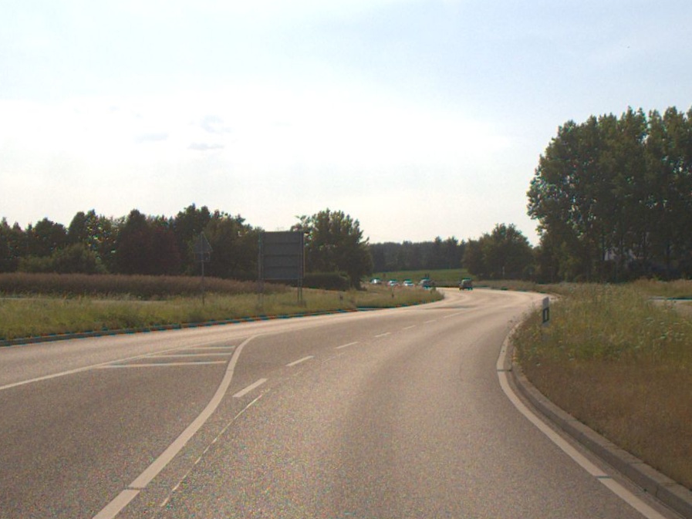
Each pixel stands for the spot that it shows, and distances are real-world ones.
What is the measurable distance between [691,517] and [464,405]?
23.7ft

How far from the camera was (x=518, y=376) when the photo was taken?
63.7ft

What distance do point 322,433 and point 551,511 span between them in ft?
14.0

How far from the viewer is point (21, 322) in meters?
30.9

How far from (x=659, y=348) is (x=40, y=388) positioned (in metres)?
10.6

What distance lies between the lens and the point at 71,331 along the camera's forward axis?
32611 mm

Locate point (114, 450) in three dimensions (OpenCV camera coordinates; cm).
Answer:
(-205, 162, 1091)

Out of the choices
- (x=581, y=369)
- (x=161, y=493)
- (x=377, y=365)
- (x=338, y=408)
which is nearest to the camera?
(x=161, y=493)

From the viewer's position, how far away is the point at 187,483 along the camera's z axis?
9.18 metres

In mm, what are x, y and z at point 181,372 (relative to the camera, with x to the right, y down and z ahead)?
(-2697, 1758, 20300)

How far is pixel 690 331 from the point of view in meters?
23.4

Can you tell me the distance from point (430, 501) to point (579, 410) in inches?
200

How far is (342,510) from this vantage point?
8.37 meters

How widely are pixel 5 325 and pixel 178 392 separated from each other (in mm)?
13529

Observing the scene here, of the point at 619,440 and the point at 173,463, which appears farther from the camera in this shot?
the point at 619,440

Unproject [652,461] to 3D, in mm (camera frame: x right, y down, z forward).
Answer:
(2452, 1547, 10121)

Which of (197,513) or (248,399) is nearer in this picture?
(197,513)

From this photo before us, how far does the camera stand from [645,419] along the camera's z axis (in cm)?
1202

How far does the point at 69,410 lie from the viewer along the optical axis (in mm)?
13994

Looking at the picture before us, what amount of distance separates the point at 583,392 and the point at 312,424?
3.24 metres

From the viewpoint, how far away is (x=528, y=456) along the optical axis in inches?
438

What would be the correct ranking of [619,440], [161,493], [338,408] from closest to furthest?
[161,493] < [619,440] < [338,408]

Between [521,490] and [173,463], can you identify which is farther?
[173,463]
